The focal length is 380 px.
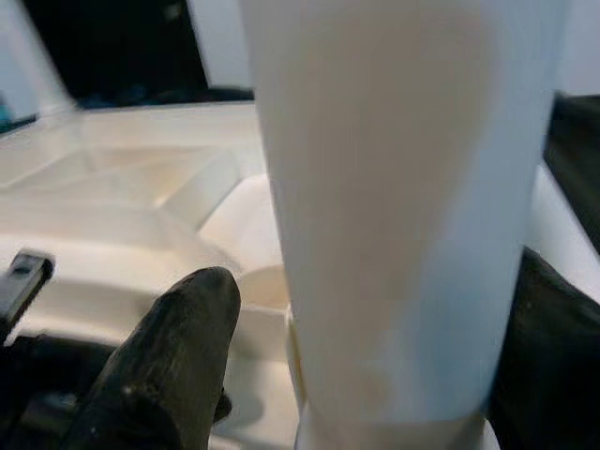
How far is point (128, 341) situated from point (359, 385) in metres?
0.04

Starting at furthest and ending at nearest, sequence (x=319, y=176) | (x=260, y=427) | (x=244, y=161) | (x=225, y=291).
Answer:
1. (x=244, y=161)
2. (x=260, y=427)
3. (x=225, y=291)
4. (x=319, y=176)

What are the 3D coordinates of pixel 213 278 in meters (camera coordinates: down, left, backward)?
(0.013, 0.020, -0.086)

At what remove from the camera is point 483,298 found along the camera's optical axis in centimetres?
5.8

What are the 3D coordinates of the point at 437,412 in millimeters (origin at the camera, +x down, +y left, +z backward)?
(32, -23, -64)

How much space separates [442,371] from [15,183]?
0.37 meters

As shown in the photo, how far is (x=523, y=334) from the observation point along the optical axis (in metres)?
0.06

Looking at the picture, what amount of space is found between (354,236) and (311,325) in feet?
0.06

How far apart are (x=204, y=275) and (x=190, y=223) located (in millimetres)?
213

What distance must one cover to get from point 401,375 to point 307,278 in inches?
0.84

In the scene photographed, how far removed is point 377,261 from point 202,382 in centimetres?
4.0

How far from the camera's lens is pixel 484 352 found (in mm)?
62

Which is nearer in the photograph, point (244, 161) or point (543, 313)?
point (543, 313)

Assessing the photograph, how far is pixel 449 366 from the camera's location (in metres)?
0.06

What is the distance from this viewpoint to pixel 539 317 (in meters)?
0.06

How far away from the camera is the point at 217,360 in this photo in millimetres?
76

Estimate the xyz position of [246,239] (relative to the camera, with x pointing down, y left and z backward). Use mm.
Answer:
(14, 40, -280)

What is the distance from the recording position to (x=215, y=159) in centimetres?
36.4

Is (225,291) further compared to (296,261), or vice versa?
(225,291)

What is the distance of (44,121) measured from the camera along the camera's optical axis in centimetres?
37.9

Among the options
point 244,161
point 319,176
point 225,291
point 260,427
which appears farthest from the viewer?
point 244,161

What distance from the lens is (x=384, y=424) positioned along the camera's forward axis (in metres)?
0.07
